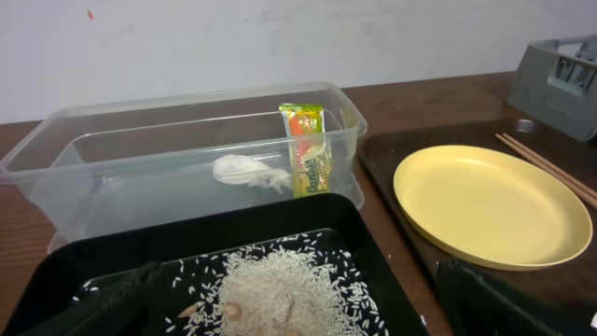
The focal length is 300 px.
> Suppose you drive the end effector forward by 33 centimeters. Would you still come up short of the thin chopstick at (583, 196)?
no
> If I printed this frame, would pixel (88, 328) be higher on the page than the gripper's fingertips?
no
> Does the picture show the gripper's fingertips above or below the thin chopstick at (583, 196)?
below
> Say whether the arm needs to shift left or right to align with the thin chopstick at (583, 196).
right
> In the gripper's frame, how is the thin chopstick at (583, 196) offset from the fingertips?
right: 31.2 centimeters / down: 10.1 centimeters / forward: 21.4 centimeters
